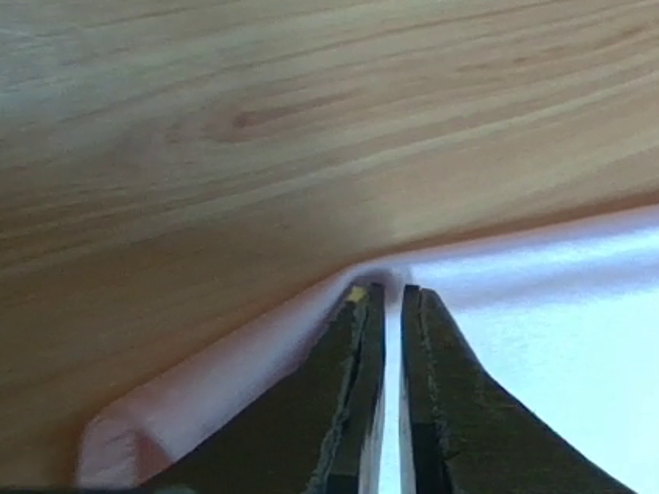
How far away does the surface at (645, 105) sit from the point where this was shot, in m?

Somewhere near 0.185 m.

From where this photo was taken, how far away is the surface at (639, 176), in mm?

I'd estimate 191 mm.

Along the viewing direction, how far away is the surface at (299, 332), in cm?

The camera is 14.6 cm from the surface at (299, 332).

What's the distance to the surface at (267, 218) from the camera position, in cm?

Its depth is about 13.9 cm.

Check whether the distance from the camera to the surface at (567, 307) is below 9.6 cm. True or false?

false

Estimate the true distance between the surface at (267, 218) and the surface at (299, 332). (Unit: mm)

Straight line: 18 mm.

